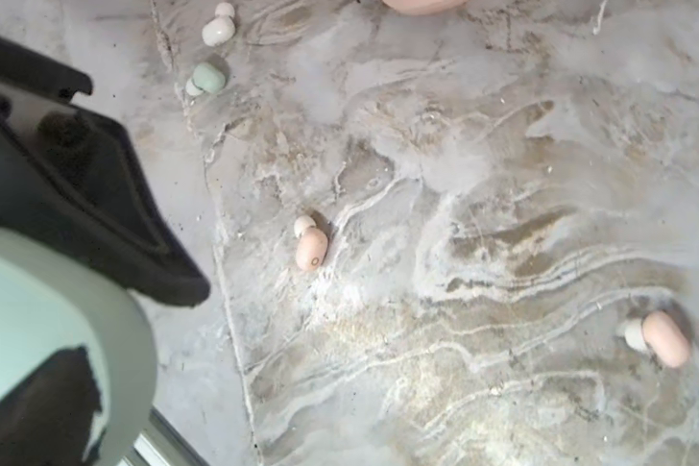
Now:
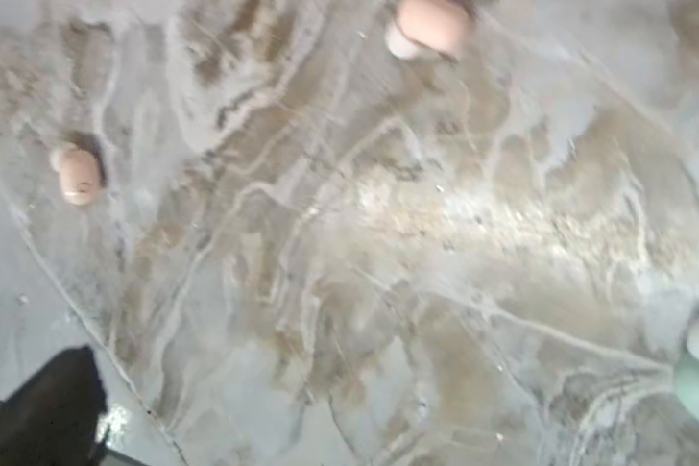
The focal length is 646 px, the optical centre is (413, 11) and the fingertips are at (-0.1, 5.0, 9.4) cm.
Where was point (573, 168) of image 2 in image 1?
out of view
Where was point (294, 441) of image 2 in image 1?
out of view
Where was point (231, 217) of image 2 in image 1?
[422, 354]
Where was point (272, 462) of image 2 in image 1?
out of view
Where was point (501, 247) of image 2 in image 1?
out of view
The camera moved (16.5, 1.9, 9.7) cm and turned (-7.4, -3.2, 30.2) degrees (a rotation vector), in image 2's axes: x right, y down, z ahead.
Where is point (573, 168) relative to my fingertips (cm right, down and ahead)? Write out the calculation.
In image 1: out of view, so can't triangulate
Estimated depth ≈ 18.5 cm
Right of the camera ≈ 4.6 cm
Down from the camera ≈ 4.2 cm
Offset = (right, down, depth) - fingertips = (4.6, 4.2, 18.5) - (-0.1, 5.0, 9.4) = (4.7, -0.8, 9.1) cm
If I closed now, would that point be between the fingertips? no
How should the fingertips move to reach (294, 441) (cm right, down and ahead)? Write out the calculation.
In image 1: out of view, so can't triangulate
Estimated depth ≈ 25.1 cm
Right of the camera ≈ -4.7 cm
Down from the camera ≈ 15.7 cm
Offset = (right, down, depth) - fingertips = (-4.7, 15.7, 25.1) - (-0.1, 5.0, 9.4) = (-4.6, 10.7, 15.7) cm
If I closed now, would that point be between the fingertips? no
